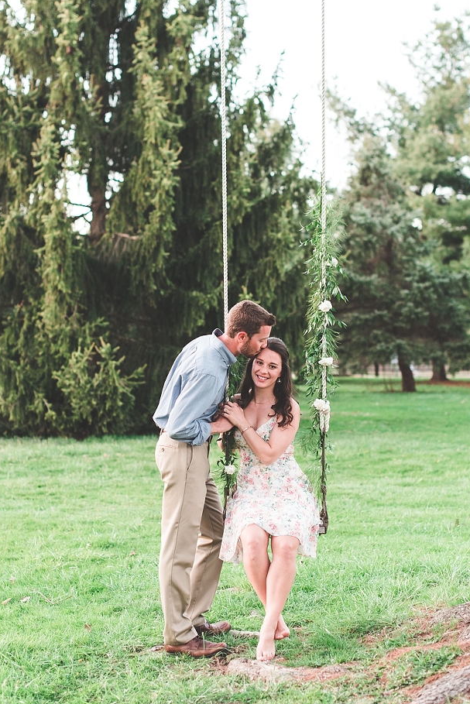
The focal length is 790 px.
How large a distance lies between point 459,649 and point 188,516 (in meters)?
1.33

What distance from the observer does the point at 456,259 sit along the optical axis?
2792 cm

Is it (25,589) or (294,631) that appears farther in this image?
(25,589)

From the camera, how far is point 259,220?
518 inches

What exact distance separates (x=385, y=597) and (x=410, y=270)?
19958mm

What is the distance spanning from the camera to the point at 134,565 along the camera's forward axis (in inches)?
217

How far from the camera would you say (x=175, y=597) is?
3814 mm

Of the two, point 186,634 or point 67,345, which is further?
point 67,345

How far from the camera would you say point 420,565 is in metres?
5.16

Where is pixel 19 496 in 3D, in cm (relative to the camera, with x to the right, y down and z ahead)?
(-222, 148, 820)

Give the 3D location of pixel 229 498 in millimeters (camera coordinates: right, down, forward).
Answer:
(-28, 751, 4101)

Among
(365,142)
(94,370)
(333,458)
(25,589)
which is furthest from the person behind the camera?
(365,142)

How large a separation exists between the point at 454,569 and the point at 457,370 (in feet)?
78.1

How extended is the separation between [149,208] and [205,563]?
9.02 m

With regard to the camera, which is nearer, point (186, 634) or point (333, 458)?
point (186, 634)

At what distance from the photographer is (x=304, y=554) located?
13.0 ft

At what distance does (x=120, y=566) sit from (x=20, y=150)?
852cm

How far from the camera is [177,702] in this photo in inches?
127

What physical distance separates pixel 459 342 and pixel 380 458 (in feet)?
49.2

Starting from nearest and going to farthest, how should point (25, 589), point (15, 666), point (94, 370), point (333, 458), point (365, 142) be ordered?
1. point (15, 666)
2. point (25, 589)
3. point (333, 458)
4. point (94, 370)
5. point (365, 142)

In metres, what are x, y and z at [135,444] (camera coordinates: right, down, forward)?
(-1.51, 1.40, 12.10)

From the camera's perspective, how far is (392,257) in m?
24.3

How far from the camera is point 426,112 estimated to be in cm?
3007
